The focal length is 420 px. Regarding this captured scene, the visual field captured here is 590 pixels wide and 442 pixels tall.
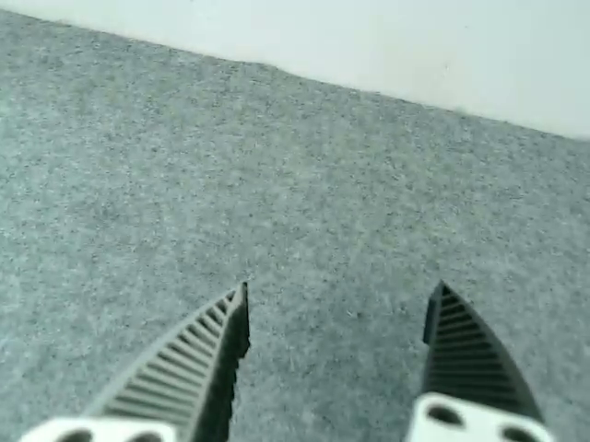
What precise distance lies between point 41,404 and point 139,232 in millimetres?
111

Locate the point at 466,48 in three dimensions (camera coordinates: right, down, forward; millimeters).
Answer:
(145, -145, 349)

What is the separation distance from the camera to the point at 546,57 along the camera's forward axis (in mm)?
343

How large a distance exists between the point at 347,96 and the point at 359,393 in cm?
25.6

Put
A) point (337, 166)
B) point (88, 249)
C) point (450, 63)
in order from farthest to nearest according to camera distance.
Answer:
point (450, 63) > point (337, 166) > point (88, 249)

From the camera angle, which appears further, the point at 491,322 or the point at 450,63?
the point at 450,63

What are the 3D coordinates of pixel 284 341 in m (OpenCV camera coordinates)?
(-0.005, 0.072, 0.250)

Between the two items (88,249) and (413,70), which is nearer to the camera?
(88,249)

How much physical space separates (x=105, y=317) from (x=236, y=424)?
0.098 meters

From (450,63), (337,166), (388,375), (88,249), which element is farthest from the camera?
(450,63)

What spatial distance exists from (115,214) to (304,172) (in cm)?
14.0

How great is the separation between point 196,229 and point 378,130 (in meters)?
0.180

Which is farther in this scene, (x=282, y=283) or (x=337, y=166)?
(x=337, y=166)

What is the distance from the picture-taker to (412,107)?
0.383 m

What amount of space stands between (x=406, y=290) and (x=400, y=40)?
21.4cm

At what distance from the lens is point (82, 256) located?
0.264 metres

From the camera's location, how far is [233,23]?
36.8 cm

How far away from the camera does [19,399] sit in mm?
216

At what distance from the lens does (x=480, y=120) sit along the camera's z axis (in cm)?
38.4

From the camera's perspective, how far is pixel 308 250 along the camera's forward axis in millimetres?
286

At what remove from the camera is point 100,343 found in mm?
237

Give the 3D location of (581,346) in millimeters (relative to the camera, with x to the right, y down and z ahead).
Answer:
(188, 81, 272)

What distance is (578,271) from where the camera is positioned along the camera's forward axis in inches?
11.99
